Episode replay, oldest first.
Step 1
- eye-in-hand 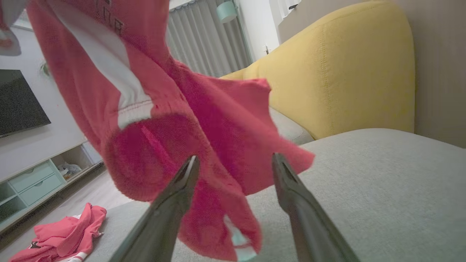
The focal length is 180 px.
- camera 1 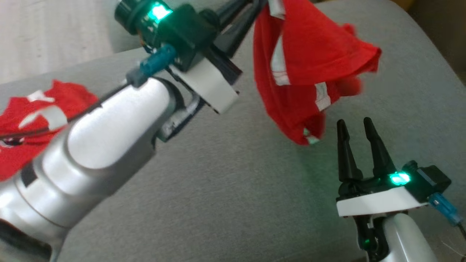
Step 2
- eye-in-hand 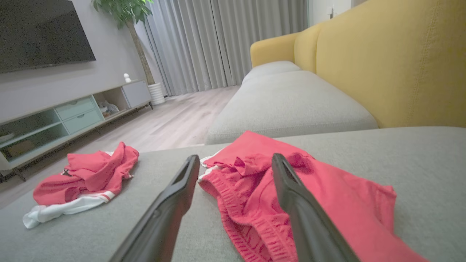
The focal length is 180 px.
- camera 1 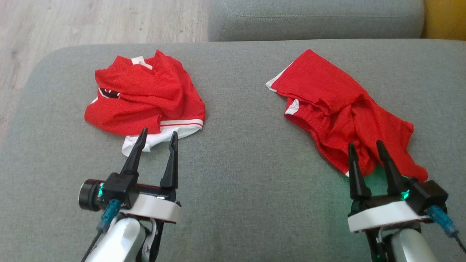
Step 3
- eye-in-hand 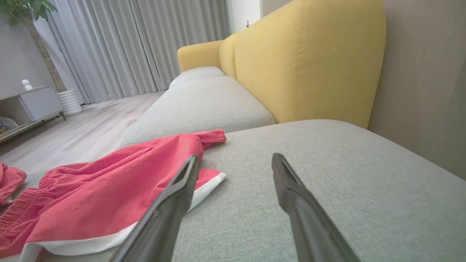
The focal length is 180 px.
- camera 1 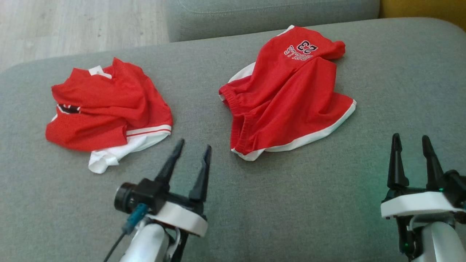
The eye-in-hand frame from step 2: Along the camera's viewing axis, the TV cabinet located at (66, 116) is 172.4 centimetres out.
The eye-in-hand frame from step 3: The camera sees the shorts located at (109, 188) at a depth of 21.4 centimetres.
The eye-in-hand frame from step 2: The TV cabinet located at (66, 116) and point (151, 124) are 79.5 centimetres apart.
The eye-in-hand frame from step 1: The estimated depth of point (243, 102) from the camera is 17.9 centimetres.
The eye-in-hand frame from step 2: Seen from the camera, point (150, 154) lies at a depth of 46.3 centimetres.
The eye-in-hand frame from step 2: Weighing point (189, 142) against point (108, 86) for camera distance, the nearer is point (189, 142).
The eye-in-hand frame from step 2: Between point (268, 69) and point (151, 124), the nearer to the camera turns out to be point (268, 69).
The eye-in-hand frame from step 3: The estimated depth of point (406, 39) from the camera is 46.6 centimetres.
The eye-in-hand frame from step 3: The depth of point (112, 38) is 293.2 centimetres.
